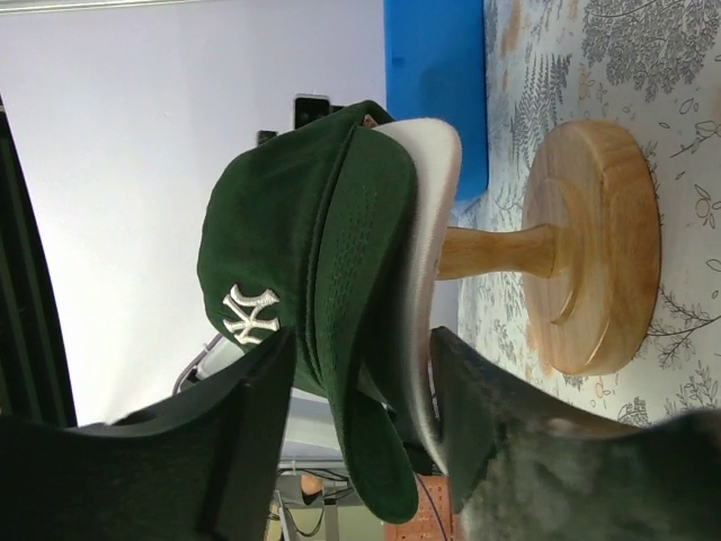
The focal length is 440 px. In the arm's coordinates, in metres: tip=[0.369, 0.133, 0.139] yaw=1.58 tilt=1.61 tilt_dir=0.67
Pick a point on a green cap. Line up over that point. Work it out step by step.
Green cap: at (299, 275)
Going straight down, the gripper lands at: (362, 330)
Gap right in the image ~ 0.024 m (measured in the arm's xy plane; from this camera angle, the point appears left of the landing spot)
Gap up in the image ~ -0.019 m (measured in the arm's xy plane; from this camera angle, the point appears above the landing spot)
Image right, in the arm's axes = (cos(yaw), sin(yaw)) = (cos(1.58), sin(1.58)) = (-0.009, 1.000)
Image up, in the arm's axes = (-sin(yaw), cos(yaw)) = (-1.000, -0.009)
Move = gap right * image right + gap up * image up = 0.024 * (-0.009, 1.000) + (-0.019) * (-1.000, -0.009) = (0.019, 0.024) m
New position = tip + move = (0.369, 0.133) + (0.019, 0.024) = (0.388, 0.157) m
Length of the move = sqrt(0.019**2 + 0.024**2) = 0.031 m
Already lined up (within 0.02 m)? 0.031 >= 0.02, so no
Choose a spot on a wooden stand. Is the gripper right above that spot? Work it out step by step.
Wooden stand: at (587, 248)
Going straight down, the gripper lands at: (362, 330)
Gap right in the image ~ 0.082 m
Gap up in the image ~ -0.035 m (measured in the arm's xy plane; from this camera angle, the point appears above the landing spot)
Image right, in the arm's axes = (cos(yaw), sin(yaw)) = (cos(1.58), sin(1.58)) = (-0.009, 1.000)
Image up, in the arm's axes = (-sin(yaw), cos(yaw)) = (-1.000, -0.009)
Move = gap right * image right + gap up * image up = 0.082 * (-0.009, 1.000) + (-0.035) * (-1.000, -0.009) = (0.034, 0.082) m
New position = tip + move = (0.369, 0.133) + (0.034, 0.082) = (0.403, 0.215) m
Length of the move = sqrt(0.034**2 + 0.082**2) = 0.089 m
Lined up (within 0.02 m)? 0.089 >= 0.02, so no
